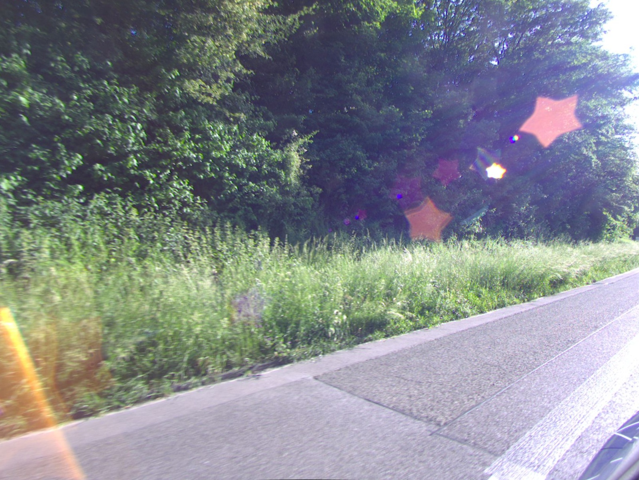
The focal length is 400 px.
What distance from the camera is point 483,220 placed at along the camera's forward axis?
19.3 metres

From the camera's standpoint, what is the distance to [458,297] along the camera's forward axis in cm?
858

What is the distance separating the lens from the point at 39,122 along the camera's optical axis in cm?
677

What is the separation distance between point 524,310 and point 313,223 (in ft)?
18.6

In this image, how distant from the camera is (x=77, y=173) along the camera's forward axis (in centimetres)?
719

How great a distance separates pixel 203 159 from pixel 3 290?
4.75m

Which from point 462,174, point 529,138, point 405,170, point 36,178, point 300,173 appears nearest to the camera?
point 36,178

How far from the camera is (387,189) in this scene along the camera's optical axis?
517 inches

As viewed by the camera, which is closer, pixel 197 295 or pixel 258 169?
pixel 197 295

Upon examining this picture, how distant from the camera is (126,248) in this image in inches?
257

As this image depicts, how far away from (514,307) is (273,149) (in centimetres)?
687

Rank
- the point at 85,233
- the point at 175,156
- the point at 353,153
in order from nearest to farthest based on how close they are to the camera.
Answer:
1. the point at 85,233
2. the point at 175,156
3. the point at 353,153

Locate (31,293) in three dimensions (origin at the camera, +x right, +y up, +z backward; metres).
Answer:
(-3.39, -0.60, -4.57)

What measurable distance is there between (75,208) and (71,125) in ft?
4.94

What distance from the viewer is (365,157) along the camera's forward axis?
44.3ft

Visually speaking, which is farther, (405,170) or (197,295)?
(405,170)

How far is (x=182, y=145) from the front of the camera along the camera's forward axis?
8.19 metres

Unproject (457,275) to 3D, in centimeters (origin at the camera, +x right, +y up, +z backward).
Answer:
(301, -75, -873)

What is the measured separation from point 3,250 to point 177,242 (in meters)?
2.91

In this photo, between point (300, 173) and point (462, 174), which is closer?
point (300, 173)

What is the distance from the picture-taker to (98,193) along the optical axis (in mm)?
7135

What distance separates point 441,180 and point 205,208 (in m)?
12.5

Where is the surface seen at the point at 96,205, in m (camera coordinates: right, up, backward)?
(-4.03, 0.60, -7.05)
